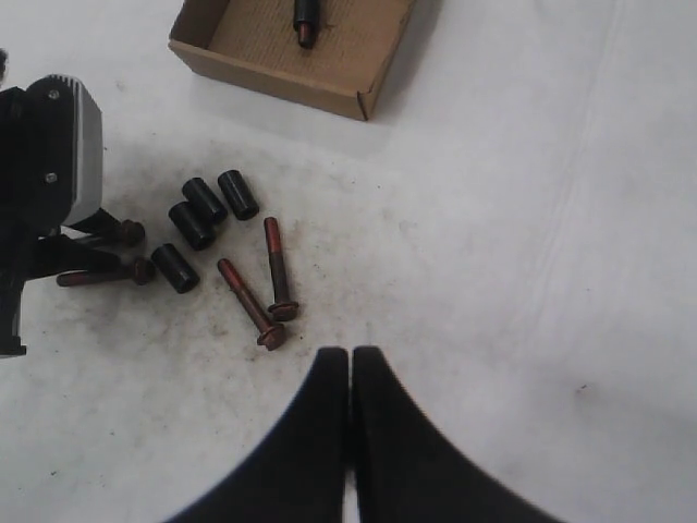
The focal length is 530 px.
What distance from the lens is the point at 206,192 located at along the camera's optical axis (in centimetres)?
38.2

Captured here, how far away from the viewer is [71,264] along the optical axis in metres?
0.322

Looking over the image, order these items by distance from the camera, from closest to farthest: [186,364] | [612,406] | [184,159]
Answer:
[612,406] < [186,364] < [184,159]

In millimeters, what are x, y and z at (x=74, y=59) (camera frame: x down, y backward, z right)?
(-147, -448, -228)

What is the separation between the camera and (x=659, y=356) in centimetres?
31.9

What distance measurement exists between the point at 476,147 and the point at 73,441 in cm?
34.0

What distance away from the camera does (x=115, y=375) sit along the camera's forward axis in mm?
371

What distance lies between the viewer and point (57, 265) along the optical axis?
0.315 metres

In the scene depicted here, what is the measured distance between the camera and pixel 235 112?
1.349 ft

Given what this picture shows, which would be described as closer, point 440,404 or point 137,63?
point 440,404

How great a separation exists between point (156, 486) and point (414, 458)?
1.081 ft

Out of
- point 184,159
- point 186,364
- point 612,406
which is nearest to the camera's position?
point 612,406

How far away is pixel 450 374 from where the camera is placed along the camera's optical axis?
0.336 metres

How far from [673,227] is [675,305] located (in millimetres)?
49

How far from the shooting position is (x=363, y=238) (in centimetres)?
36.9

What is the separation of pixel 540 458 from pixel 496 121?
21.9cm

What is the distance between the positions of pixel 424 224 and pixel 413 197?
0.021 metres

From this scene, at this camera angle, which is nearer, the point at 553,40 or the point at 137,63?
the point at 553,40

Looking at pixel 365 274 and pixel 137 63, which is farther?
pixel 137 63

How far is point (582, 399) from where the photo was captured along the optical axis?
320 millimetres

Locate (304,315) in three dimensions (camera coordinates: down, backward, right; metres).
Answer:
(0.054, -0.361, -0.030)

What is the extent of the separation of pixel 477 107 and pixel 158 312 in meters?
0.268

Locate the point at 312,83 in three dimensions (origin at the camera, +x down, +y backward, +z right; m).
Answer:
(-0.104, -0.364, -0.025)
